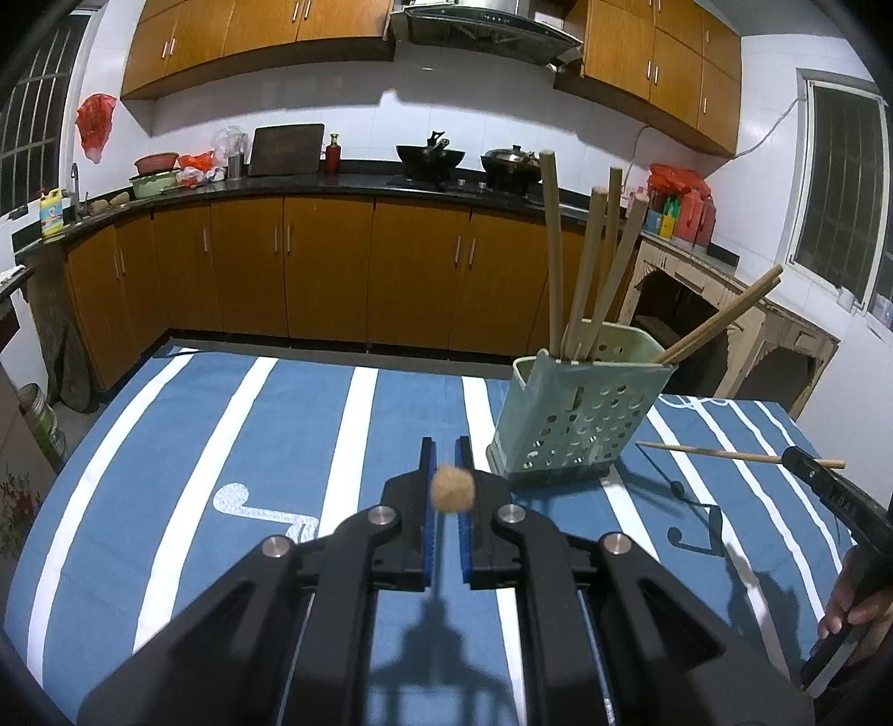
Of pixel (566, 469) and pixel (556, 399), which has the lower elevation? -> Pixel (566, 469)
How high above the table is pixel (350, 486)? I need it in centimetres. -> 0.0 centimetres
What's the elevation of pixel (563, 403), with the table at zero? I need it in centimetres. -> 10.5 centimetres
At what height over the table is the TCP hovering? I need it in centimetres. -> 14.6 centimetres
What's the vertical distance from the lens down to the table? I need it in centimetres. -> 24.6 centimetres
